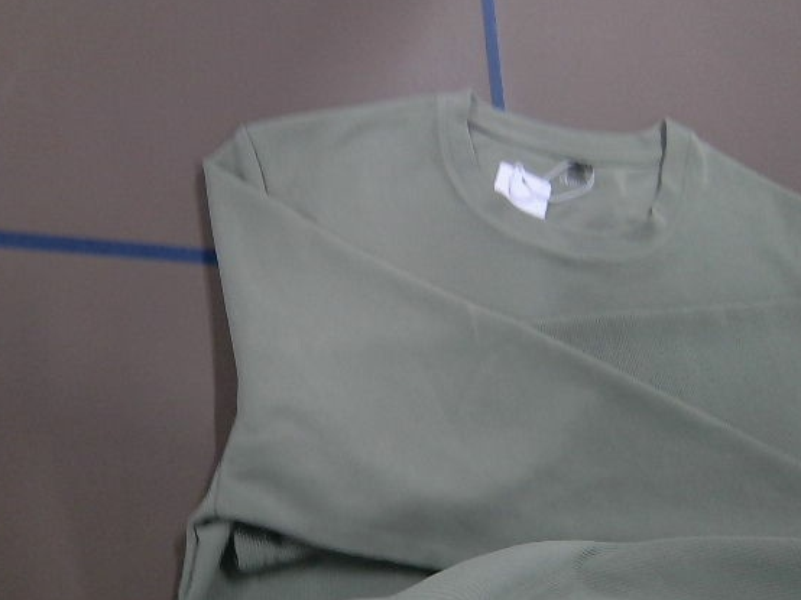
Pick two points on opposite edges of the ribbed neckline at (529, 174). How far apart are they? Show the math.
True size ≈ 16.8 cm
Opposite edges: (445, 162), (684, 197)
Size in pixels = √((684 − 445)² + (197 − 162)²) = 242 px
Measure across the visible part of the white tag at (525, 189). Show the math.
True size ≈ 3.8 cm
Opposite edges: (498, 172), (546, 203)
Size in pixels = √((546 − 498)² + (203 − 172)²) = 57 px
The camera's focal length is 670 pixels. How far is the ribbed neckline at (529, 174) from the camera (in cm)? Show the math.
Distance from the camera = focal length × true size / size in pixels = 670 × 16.8 / 242 = 46.5 cm
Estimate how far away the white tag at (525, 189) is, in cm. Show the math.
Distance from the camera = focal length × true size / size in pixels = 670 × 3.8 / 57 = 44.7 cm
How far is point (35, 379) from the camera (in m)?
0.359
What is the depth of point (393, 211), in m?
0.421
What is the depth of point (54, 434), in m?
0.353
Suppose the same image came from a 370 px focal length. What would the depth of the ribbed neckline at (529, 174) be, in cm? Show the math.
Distance from the camera = focal length × true size / size in pixels = 370 × 16.8 / 242 = 25.7 cm
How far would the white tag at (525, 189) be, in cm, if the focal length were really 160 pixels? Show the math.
Distance from the camera = focal length × true size / size in pixels = 160 × 3.8 / 57 = 10.7 cm
